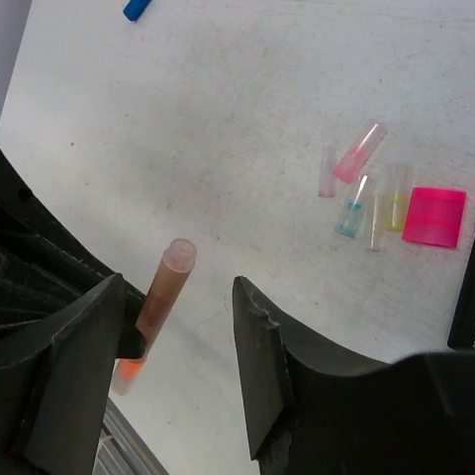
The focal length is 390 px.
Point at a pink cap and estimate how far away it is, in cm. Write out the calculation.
Pixel: (436, 208)
Opposite edges: (429, 244), (439, 189)
Span in pixels = √((439 − 429)² + (244 − 189)²) = 56 px
Physical span ≈ 3.0 cm
Depth = focal length × physical span / span in pixels = 390 × 3.0 / 56 = 20.9 cm
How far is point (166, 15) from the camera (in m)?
0.388
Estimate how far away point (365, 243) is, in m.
0.241
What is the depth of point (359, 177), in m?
0.246
